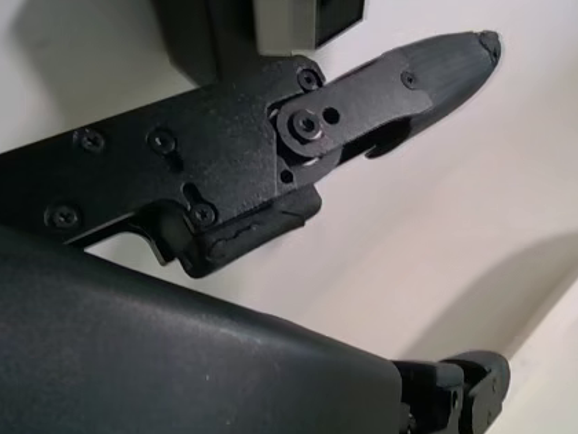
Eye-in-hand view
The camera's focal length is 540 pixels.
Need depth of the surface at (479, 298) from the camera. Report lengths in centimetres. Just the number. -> 101.4
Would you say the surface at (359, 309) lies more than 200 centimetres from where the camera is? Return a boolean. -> false
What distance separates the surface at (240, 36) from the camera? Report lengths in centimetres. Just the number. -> 21.0
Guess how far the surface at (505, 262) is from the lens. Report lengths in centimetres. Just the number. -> 102.2
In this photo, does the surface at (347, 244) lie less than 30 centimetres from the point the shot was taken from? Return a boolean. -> false
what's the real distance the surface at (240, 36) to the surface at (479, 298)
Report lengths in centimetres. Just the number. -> 92.1
